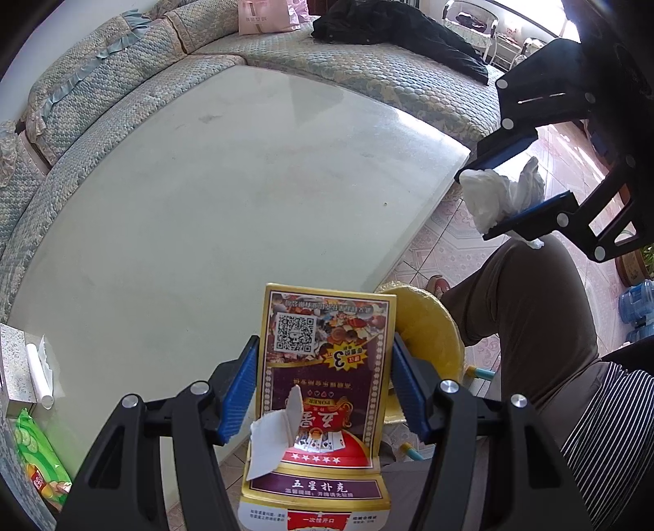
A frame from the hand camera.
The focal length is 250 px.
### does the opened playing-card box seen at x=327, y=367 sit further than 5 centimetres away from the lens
Yes.

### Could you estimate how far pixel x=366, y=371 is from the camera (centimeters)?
Roughly 10.3 centimetres.

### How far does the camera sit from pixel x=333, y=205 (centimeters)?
30.3 centimetres or so.

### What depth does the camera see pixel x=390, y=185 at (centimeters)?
That's 31.5 centimetres.

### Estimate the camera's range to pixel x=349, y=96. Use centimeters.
Roughly 40.3 centimetres.

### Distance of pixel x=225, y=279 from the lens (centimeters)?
I'd say 27.2 centimetres.

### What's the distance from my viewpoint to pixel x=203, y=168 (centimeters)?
About 33.8 centimetres from the camera.

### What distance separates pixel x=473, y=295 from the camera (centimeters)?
46.9 centimetres.

